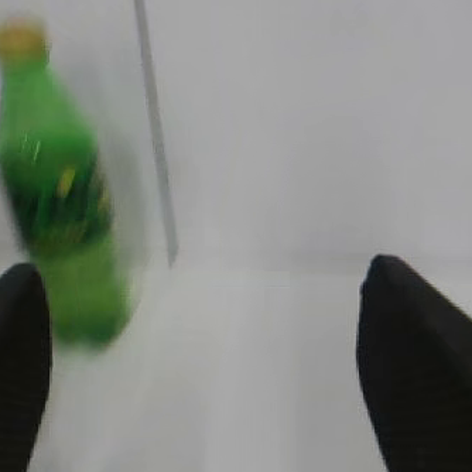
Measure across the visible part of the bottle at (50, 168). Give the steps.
Real span: about 20.0 cm
Edges: (13, 20), (94, 344)
Span in the image = sqrt((94 - 13)^2 + (344 - 20)^2) = 334 px
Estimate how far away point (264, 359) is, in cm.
39.3
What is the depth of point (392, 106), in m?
0.429
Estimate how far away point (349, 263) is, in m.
0.463
